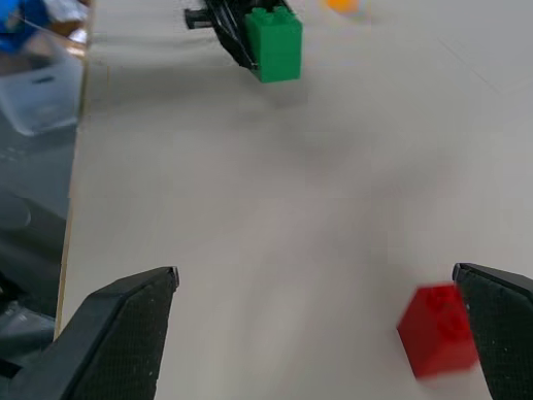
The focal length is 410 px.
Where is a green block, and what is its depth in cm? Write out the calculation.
Location: (274, 31)
Edges: (250, 45), (301, 43)
Span in the image = √((301 − 250)² + (45 − 43)²) = 51 px
Real span ≈ 4.2 cm
Depth = focal length × real span ÷ span in the image = 410 × 4.2 ÷ 51 = 33.8 cm
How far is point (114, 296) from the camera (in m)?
0.074
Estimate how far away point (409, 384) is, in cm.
19.8
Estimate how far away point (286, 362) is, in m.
0.201
